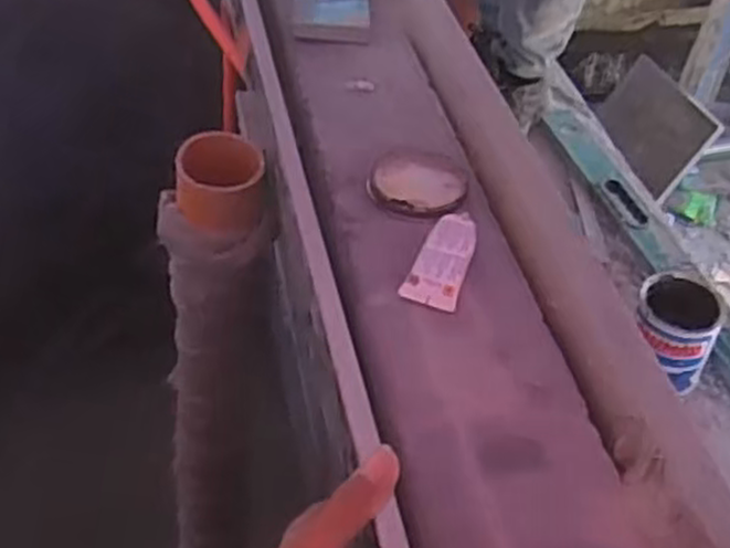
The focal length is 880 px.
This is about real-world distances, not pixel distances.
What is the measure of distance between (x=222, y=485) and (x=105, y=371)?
2.327ft

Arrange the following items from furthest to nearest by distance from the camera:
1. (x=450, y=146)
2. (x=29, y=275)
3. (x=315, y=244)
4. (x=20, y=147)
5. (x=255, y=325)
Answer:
(x=29, y=275), (x=20, y=147), (x=255, y=325), (x=450, y=146), (x=315, y=244)

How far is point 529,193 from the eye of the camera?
0.72 meters

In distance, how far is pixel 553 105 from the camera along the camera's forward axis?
4.899 ft

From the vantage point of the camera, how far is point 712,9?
2.01m

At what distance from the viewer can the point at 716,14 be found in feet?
6.55

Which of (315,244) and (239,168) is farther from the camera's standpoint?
(239,168)

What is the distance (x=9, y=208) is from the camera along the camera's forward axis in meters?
1.74

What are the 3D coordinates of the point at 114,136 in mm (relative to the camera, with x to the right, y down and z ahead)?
(-455, -250, 1621)

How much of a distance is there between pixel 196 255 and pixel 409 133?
24.1 centimetres

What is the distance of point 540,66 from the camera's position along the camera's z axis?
4.160 feet

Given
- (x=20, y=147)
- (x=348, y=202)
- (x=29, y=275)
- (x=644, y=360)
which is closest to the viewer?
(x=644, y=360)

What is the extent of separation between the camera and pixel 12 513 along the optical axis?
6.319 ft

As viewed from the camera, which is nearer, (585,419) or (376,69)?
(585,419)

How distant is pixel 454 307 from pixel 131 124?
1088 mm

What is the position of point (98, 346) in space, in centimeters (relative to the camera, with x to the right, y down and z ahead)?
(-55.7, 15.2, 187.0)

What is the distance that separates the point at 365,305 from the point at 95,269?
1246mm

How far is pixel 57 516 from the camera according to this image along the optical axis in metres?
1.94

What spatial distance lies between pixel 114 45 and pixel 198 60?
0.14m

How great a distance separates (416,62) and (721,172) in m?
2.06

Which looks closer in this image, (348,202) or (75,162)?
(348,202)

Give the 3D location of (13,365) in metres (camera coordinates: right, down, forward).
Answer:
(-0.734, 0.191, 1.875)

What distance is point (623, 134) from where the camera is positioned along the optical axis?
2.08 m
